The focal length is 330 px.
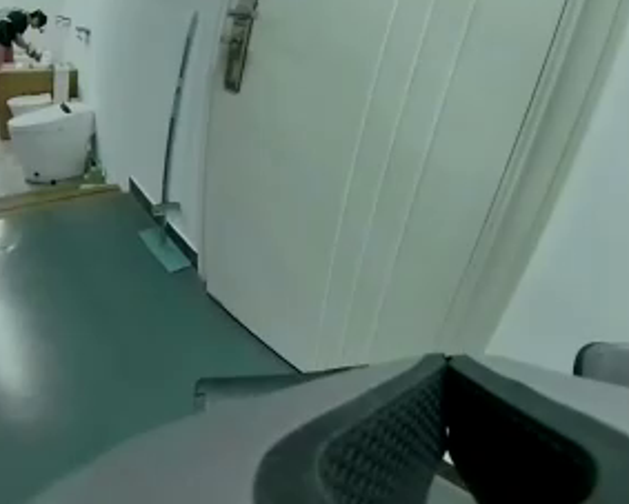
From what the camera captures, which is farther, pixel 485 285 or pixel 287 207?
pixel 287 207

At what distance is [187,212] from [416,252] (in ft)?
3.549

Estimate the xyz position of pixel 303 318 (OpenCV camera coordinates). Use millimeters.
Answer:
(-36, 194, 1026)

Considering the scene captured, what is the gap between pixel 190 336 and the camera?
1232mm

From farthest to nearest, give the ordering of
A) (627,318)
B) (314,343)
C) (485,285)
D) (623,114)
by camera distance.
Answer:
(314,343)
(485,285)
(627,318)
(623,114)

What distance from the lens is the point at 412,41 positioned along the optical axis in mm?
547

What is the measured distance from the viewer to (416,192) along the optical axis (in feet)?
2.096

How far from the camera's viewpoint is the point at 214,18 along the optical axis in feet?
3.365

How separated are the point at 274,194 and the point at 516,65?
2.264 feet

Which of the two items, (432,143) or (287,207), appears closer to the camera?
(432,143)

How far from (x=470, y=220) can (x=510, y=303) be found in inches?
7.12

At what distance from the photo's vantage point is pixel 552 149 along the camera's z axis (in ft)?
1.404

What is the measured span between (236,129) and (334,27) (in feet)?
1.457

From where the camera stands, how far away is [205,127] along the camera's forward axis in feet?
3.688

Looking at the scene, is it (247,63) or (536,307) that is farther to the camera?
(247,63)

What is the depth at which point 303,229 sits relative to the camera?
904 millimetres

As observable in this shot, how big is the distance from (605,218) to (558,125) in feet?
0.587

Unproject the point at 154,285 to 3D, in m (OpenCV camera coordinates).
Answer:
(-0.648, 0.141, 1.429)

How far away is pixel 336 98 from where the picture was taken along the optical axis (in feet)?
2.328

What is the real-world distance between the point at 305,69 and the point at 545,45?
21.46 inches

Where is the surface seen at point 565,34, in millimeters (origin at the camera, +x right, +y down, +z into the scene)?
(370, -347, 352)

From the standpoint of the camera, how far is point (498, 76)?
455 mm

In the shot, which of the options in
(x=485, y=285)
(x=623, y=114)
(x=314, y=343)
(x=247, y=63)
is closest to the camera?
(x=623, y=114)
